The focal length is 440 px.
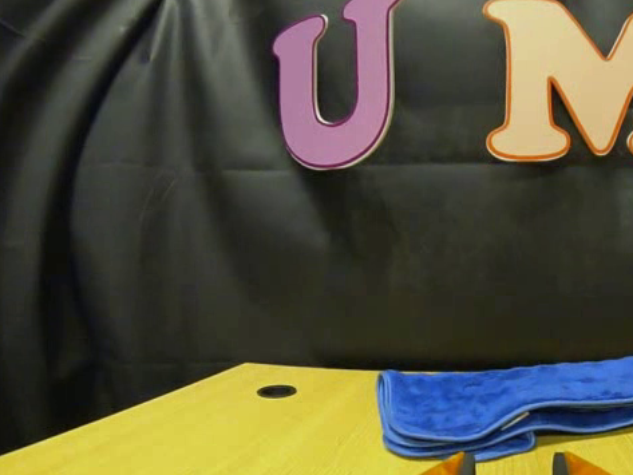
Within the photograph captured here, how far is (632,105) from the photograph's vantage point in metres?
0.456

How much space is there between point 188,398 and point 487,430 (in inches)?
15.55

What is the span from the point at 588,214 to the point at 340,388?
1.450 feet

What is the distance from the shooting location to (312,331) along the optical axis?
2.263ft

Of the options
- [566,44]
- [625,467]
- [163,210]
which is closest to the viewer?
[625,467]

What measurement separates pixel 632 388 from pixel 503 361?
26.0 cm

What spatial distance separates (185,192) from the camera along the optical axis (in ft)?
2.429

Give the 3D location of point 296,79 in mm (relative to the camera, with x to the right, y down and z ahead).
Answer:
(-57, -293, 686)

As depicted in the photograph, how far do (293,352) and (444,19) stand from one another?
2.139ft

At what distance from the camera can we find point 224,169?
733 millimetres

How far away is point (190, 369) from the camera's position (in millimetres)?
715

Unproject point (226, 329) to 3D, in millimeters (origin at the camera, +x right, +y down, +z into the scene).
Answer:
(-165, 170, 726)

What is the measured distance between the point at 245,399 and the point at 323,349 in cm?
19.5

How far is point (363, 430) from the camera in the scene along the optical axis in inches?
15.82

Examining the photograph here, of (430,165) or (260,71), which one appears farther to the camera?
(260,71)

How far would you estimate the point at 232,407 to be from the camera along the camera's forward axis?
49.2cm

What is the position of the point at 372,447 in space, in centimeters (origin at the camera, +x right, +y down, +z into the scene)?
(3.5, 21.6, 35.3)

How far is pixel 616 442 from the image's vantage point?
26.1 centimetres

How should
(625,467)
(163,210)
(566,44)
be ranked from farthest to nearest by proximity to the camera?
(163,210)
(566,44)
(625,467)

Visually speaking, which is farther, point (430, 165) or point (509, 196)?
point (430, 165)

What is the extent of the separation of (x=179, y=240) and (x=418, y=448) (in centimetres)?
55.5

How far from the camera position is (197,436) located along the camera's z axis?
392 mm

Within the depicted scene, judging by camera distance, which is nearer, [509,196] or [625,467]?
[625,467]
